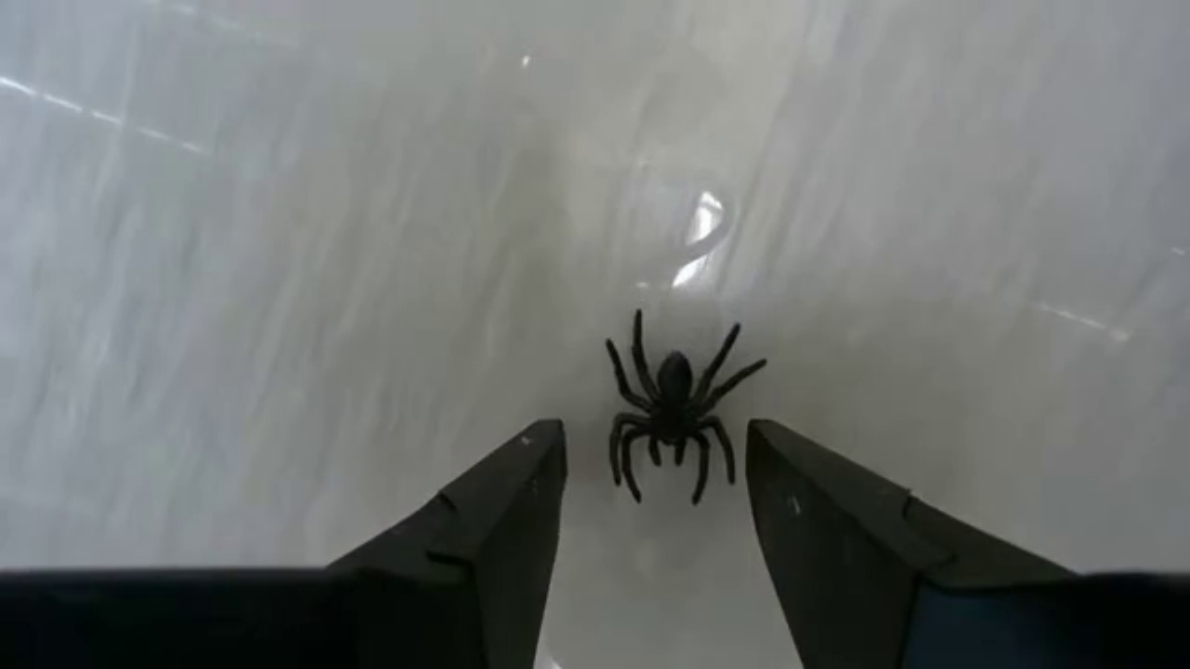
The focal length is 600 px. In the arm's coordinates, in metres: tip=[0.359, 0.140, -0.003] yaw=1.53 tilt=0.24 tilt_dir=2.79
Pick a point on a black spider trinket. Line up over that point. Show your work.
Black spider trinket: at (674, 404)
Going straight down, the gripper lands at: (654, 442)
Offset right in the image ≈ 0.004 m
Offset up in the image ≈ 0.007 m
Image right, in the arm's axes = (cos(yaw), sin(yaw)) = (cos(1.53), sin(1.53)) = (0.041, 0.999)
Image up, in the arm's axes = (-sin(yaw), cos(yaw)) = (-0.999, 0.041)
Move = offset right · image right + offset up · image up = 0.004 · (0.041, 0.999) + 0.007 · (-0.999, 0.041) = (-0.007, 0.004) m
Target = tip + move = (0.359, 0.140) + (-0.007, 0.004) = (0.352, 0.144) m
Length of the move = √((-0.007)² + 0.004²) = 0.008 m
Lined up before the move (within 0.02 m)? 0.008 < 0.02, so yes
